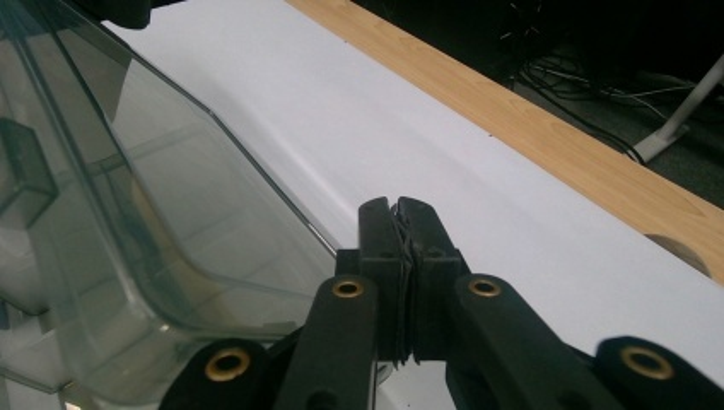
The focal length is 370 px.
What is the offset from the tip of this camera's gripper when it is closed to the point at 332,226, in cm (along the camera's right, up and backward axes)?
(-2.8, -0.8, -13.4)

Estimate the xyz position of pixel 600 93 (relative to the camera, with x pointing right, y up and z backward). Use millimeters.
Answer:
(975, 457, -1505)

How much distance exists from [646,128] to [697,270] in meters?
1.463

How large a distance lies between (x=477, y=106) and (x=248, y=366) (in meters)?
0.363

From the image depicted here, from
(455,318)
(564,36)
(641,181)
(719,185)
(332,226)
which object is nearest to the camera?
(455,318)

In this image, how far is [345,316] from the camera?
0.207 feet

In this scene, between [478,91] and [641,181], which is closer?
[641,181]

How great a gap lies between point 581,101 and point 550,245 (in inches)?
60.90

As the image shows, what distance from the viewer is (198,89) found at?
0.342 meters

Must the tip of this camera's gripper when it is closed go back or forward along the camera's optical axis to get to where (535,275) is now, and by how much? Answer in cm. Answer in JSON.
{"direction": "forward", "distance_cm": 11.5}

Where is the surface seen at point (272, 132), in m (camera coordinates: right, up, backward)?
(-0.073, 0.060, -0.306)

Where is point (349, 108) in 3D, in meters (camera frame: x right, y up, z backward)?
(-0.011, 0.086, -0.330)

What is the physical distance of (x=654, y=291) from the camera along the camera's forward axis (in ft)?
0.731

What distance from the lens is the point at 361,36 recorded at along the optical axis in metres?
0.453

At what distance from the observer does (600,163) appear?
0.322m

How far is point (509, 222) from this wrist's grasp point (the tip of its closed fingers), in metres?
0.168

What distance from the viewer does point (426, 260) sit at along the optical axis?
0.253ft

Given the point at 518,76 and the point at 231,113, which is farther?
the point at 518,76

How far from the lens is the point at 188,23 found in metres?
0.423

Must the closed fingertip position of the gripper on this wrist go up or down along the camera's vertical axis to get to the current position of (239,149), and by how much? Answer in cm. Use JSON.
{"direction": "up", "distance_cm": 5.0}

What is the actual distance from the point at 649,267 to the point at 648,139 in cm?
141.4

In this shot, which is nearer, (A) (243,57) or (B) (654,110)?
(A) (243,57)

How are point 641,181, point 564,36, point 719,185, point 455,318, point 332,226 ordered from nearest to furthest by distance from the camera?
point 455,318
point 332,226
point 641,181
point 719,185
point 564,36

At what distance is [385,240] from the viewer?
0.281 ft

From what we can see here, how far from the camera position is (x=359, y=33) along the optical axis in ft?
1.508

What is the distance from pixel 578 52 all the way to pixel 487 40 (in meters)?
0.564

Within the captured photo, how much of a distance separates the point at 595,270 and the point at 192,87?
356 mm
